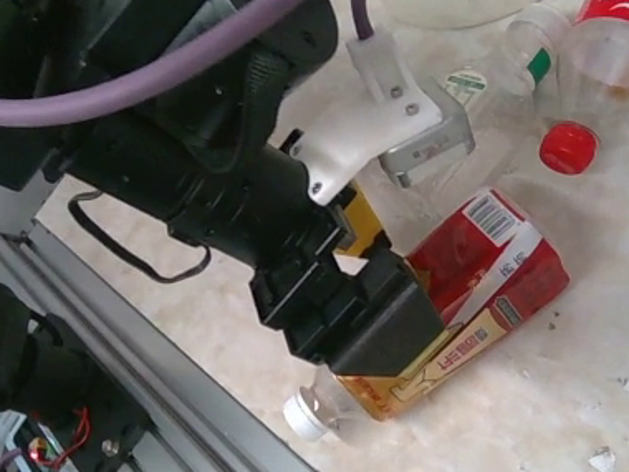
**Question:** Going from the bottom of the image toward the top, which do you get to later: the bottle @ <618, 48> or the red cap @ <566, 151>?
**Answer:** the bottle

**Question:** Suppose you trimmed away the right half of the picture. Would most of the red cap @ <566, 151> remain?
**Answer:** no

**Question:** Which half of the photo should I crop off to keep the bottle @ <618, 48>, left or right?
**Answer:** left

